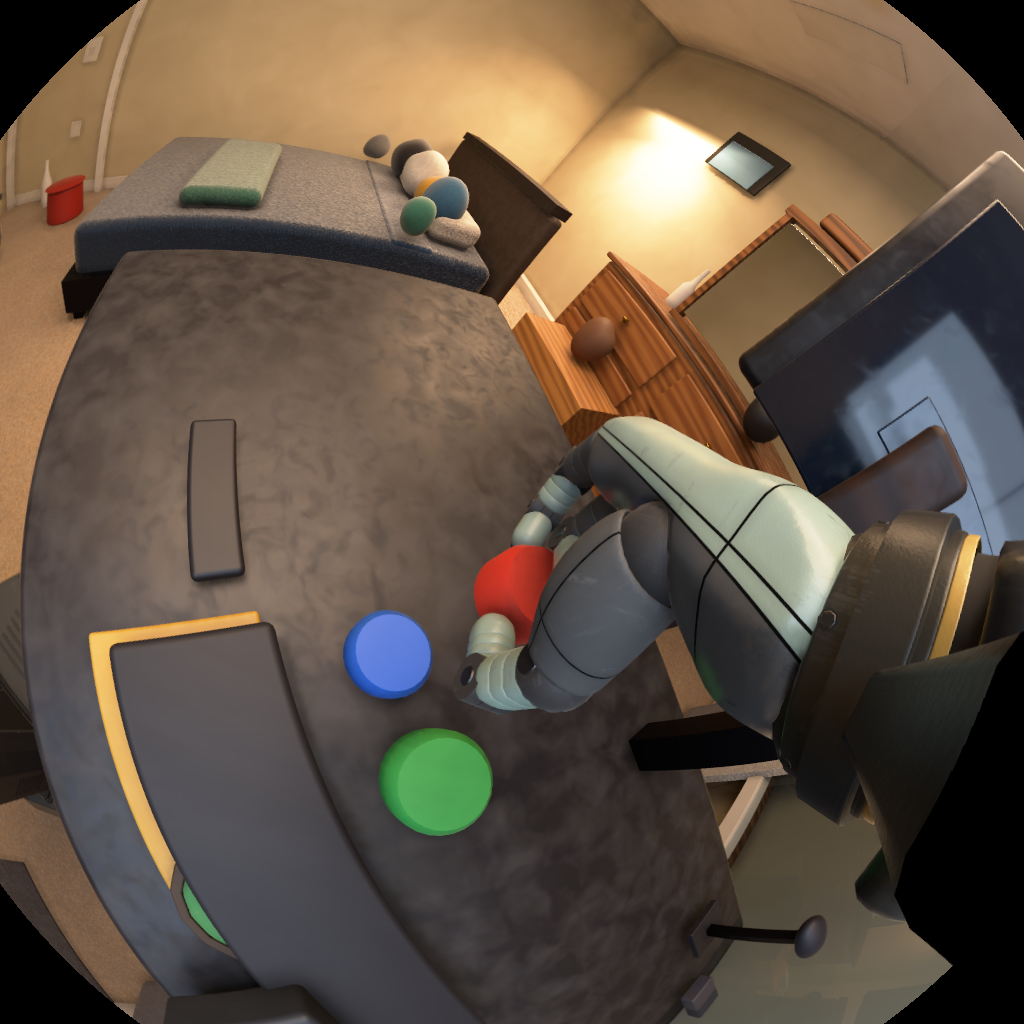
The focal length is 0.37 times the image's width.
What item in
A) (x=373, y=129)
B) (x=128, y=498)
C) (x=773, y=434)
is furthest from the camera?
(x=373, y=129)

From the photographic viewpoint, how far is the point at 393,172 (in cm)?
164.9

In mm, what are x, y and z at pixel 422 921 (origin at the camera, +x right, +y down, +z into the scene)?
(-78, 357, 187)

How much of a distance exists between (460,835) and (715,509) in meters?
0.35

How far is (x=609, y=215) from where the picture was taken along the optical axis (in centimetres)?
204.4

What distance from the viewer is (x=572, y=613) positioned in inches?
3.81

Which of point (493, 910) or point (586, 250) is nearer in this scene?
point (493, 910)

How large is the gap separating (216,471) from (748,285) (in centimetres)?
157.0

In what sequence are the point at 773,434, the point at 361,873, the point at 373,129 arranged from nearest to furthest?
1. the point at 361,873
2. the point at 773,434
3. the point at 373,129

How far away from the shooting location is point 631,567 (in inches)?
3.53

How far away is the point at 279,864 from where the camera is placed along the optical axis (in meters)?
0.14

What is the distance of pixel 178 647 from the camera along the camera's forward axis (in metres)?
0.18

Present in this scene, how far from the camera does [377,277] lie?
21.33 inches

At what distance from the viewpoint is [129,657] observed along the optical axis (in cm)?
15.1

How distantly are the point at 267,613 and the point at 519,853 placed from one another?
32.6cm

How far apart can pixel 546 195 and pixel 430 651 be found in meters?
1.89

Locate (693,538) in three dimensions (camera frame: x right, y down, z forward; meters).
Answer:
(0.039, 0.006, 0.075)

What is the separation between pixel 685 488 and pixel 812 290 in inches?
57.14

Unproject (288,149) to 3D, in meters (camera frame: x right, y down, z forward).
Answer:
(-1.356, -2.200, 1.263)

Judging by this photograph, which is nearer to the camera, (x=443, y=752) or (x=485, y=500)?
(x=443, y=752)

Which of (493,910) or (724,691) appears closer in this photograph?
(724,691)

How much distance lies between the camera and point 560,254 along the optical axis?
95.46 inches

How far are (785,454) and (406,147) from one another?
8.971 feet
